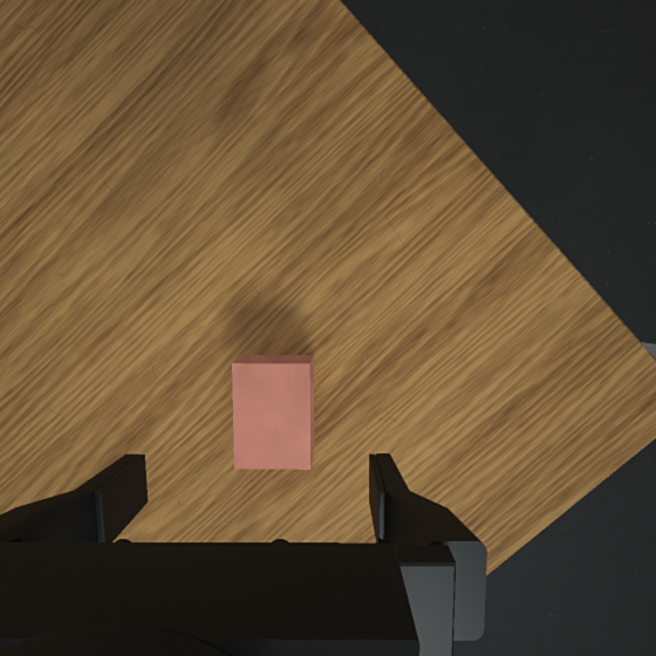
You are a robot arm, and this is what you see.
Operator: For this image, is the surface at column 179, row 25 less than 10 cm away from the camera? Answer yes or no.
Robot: No
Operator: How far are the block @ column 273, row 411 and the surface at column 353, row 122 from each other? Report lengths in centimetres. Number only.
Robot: 15.9
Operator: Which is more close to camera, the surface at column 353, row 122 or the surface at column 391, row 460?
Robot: surface at column 391, row 460
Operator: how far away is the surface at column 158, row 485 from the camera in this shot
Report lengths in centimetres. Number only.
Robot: 20.4
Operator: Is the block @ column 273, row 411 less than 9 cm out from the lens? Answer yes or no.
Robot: No
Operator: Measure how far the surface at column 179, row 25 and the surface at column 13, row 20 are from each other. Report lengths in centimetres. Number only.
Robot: 9.2
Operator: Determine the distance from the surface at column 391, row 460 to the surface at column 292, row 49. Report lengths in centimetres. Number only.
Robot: 21.0
